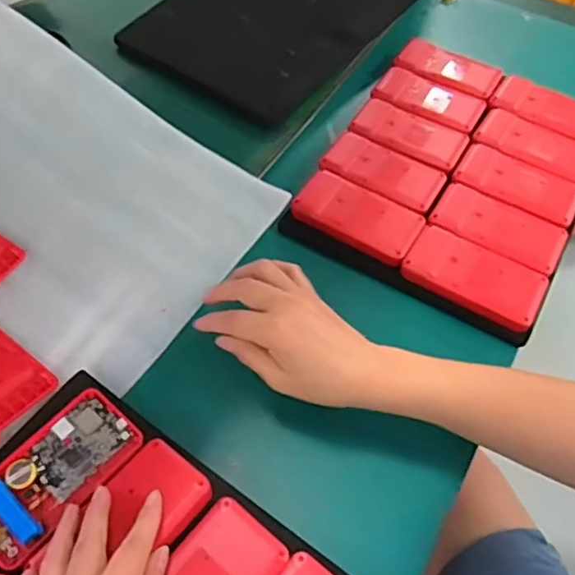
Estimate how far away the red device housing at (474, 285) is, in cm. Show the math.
Endpoints: (411, 247), (539, 309)
Physical size ~ 13.0 cm
Size in the image = sqrt((539 - 411)**2 + (309 - 247)**2) = 142 px
Focal length ~ 590 px
Depth = focal length * physical size / size in the image = 590 * 13.0 / 142 = 54.0 cm
